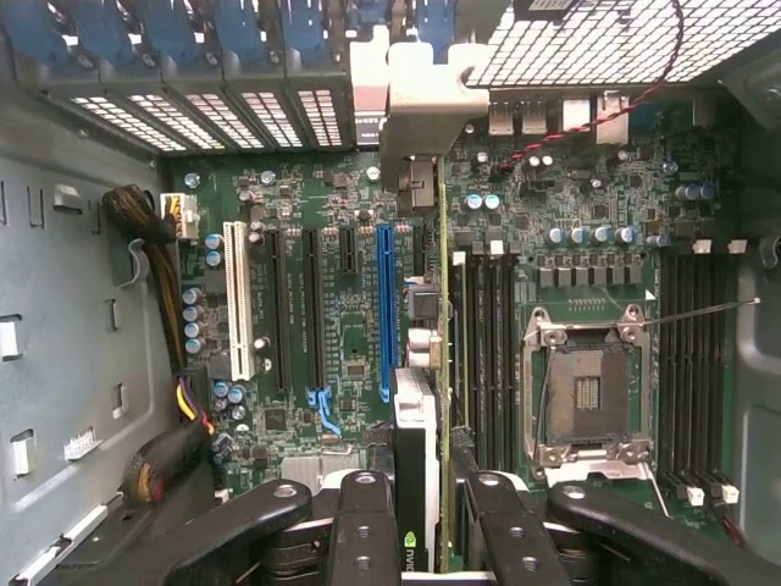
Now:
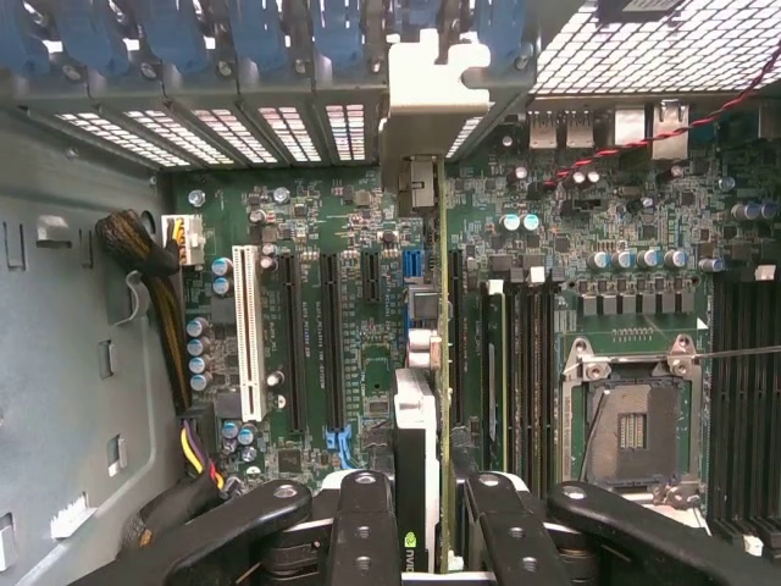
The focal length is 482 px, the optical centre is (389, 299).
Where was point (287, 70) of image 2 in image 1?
[263, 60]
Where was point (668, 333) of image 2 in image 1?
[619, 303]
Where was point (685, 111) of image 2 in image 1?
[625, 101]
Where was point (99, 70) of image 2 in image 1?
[108, 59]
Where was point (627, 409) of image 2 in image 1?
[583, 373]
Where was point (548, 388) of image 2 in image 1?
[510, 353]
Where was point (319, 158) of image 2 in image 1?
[300, 143]
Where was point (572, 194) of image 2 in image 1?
[530, 177]
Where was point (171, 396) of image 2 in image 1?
[168, 357]
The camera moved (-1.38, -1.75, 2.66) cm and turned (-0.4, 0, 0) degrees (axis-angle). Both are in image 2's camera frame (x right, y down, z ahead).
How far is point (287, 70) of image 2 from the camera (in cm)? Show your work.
In image 1: (263, 60)
Lens distortion: small
Corrected for the turn = (263, 60) rotated by (0.4, 0, 0) degrees = (263, 56)
Disparity in x = 263 - 287 = -24 px
Pixels from centre = 263 - 389 = -126 px
Depth = (focal length × move right - pixels from centre × move ahead) / disparity = (482 × (-1.38) - (-126) × 2.66) / (-24) = (-665.16 - (-335.16)) / (-24) = -330 / (-24) = 13.8 cm
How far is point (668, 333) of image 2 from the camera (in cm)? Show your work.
In image 1: (619, 303)
Lens distortion: small
Corrected for the turn = (619, 303) rotated by (0.4, 0, 0) degrees = (619, 300)
Disparity in x = 619 - 668 = -49 px
Pixels from centre = 619 - 389 = 230 px
Depth = (focal length × move right - pixels from centre × move ahead) / disparity = (482 × (-1.38) - 230 × 2.66) / (-49) = (-665.16 - 611.8) / (-49) = -1276.96 / (-49) = 26.1 cm
